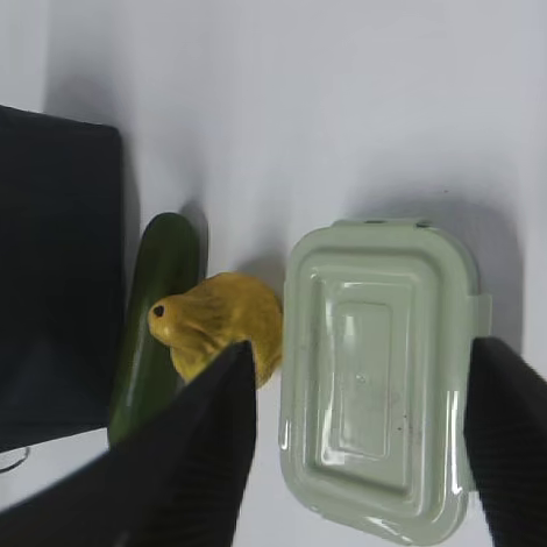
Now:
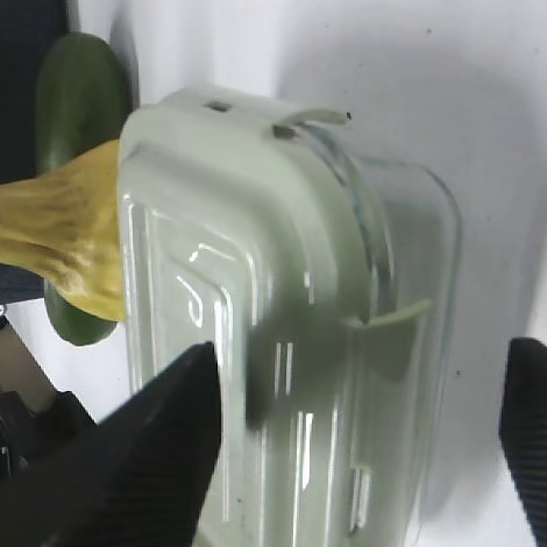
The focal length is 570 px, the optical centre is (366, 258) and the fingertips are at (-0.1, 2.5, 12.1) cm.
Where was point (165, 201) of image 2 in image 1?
[349, 266]
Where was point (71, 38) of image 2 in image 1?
[167, 216]
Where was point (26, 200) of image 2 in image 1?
[194, 302]
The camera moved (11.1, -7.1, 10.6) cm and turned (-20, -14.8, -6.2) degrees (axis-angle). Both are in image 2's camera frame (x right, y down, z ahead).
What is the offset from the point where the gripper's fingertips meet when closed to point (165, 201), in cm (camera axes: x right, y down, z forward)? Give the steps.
In image 1: (349, 266)
Lens distortion: small
Without the rotation = (349, 266) rotated by (20, 14.8, 6.2) degrees = (514, 63)
Shift in x = 514 - 165 = 349 px
Pixels from centre = 514 - 366 = 148 px
Depth = (focal length * move right - pixels from centre * move ahead) / shift = (570 * 11.1 - 148 * 10.6) / 349 = (6327 - 1568.8) / 349 = 4758.2 / 349 = 13.6 cm
Right of the camera = (x - centre x) * depth / focal length = (165 - 366) * 13.6 / 570 = -4.8 cm
Down from the camera = (y - centre y) * depth / focal length = (201 - 258) * 13.6 / 570 = -1.4 cm
From the fingertips = (right, down, depth) - fingertips = (-4.8, -1.4, 13.6) - (-0.1, 2.5, 12.1) = (-4.7, -3.9, 1.5) cm
Between the fingers? no
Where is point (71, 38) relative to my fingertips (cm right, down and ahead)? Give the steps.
In image 1: (167, 216)
Lens distortion: small
Without the rotation = (167, 216) rotated by (20, 14.8, 6.2) degrees = (329, -5)
Shift in x = 329 - 71 = 258 px
Pixels from centre = 329 - 366 = -37 px
Depth = (focal length * move right - pixels from centre * move ahead) / shift = (570 * 11.1 - (-37) * 10.6) / 258 = (6327 - (-392.2)) / 258 = 6719.2 / 258 = 26.0 cm
Right of the camera ~ -13.3 cm
Down from the camera ~ -9.9 cm
From the fingertips = (right, down, depth) - fingertips = (-13.3, -9.9, 26.0) - (-0.1, 2.5, 12.1) = (-13.2, -12.4, 13.9) cm
Between the fingers? no
